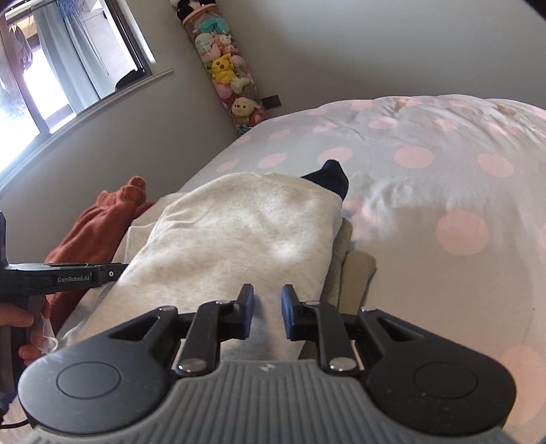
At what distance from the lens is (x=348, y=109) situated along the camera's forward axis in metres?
0.66

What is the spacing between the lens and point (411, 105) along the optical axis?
1.779ft

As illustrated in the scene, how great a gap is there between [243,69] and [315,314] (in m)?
1.80

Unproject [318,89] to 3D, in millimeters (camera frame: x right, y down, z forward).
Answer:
(318, -912, 1452)

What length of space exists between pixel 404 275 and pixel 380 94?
1424 mm

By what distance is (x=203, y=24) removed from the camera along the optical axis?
1.21 metres

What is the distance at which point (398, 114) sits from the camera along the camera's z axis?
523 millimetres

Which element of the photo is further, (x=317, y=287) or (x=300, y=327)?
(x=317, y=287)

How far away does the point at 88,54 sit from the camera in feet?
5.27

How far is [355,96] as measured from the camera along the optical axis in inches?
53.37

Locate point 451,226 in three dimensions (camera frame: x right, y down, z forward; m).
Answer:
(0.218, -0.005, 0.248)

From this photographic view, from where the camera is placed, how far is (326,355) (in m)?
0.06

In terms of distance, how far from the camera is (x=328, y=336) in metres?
0.07

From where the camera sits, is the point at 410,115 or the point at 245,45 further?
the point at 245,45

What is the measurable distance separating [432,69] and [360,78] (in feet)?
1.48

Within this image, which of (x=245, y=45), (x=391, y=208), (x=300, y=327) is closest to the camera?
(x=300, y=327)

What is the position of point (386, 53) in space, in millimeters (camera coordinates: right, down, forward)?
(649, -979, 1047)

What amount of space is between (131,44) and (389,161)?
1.69 metres

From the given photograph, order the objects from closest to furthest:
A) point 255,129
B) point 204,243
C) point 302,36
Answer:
point 204,243, point 255,129, point 302,36

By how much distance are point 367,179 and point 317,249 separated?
25.5 centimetres

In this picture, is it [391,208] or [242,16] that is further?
[242,16]

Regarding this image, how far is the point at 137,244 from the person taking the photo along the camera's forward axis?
0.904 feet

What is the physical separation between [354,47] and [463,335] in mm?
1517
